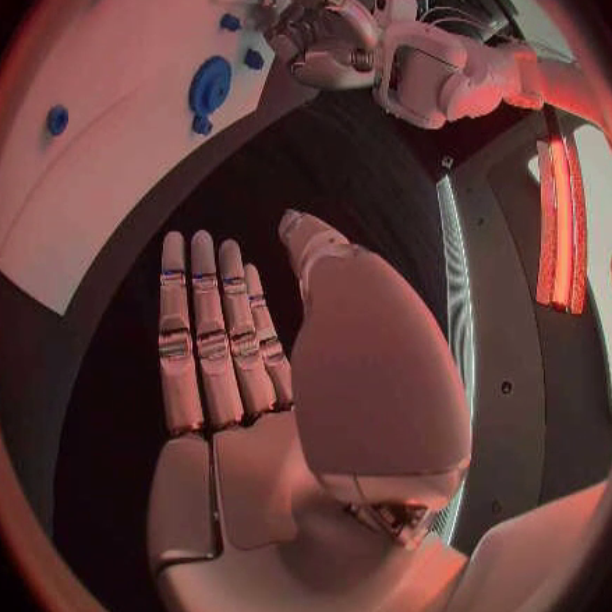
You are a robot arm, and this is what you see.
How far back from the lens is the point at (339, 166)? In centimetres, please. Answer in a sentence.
The point at (339, 166) appears at a camera distance of 99.9 centimetres.

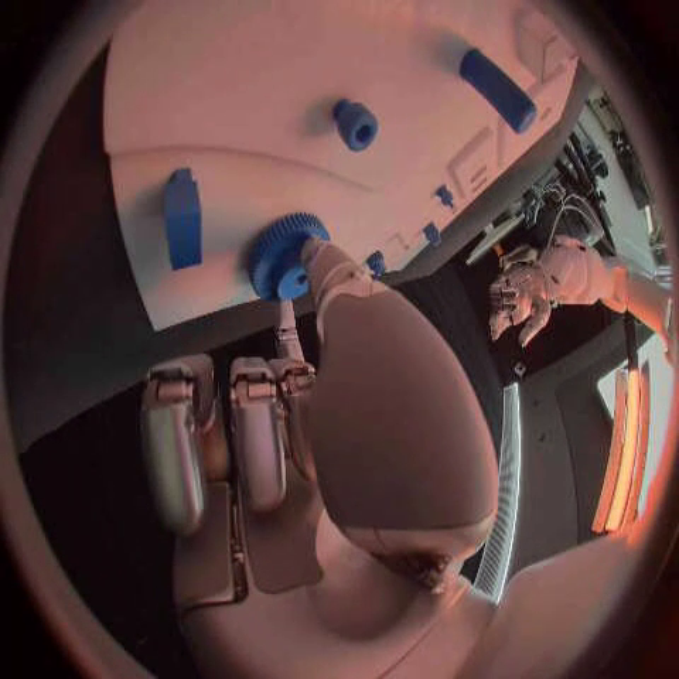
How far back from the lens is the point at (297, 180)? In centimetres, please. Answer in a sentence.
The point at (297, 180) appears at a camera distance of 8.2 centimetres.

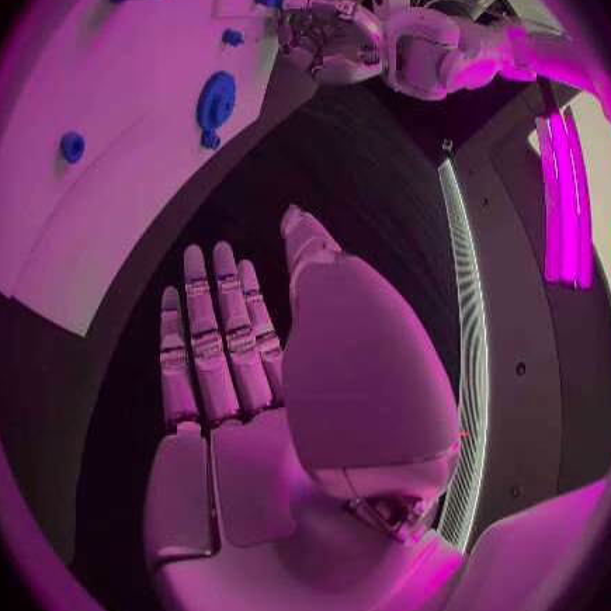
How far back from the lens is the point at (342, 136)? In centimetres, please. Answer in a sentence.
The point at (342, 136) appears at a camera distance of 110.8 centimetres.

